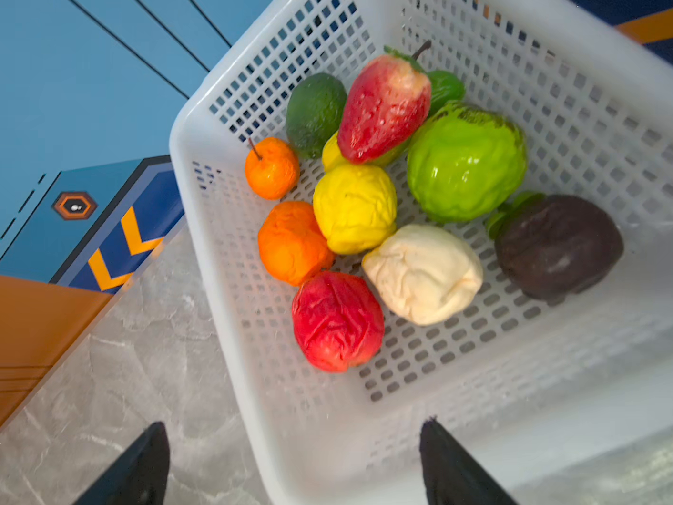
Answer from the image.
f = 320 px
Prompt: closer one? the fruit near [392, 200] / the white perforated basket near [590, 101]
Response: the white perforated basket

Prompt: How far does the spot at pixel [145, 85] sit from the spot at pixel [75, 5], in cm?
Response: 8.0 centimeters

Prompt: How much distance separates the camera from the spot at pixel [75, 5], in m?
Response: 0.252 meters

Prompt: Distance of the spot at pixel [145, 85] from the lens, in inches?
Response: 12.7 inches

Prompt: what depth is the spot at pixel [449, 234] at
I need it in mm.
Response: 217 millimeters

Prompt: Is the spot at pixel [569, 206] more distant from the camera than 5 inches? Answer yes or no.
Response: yes

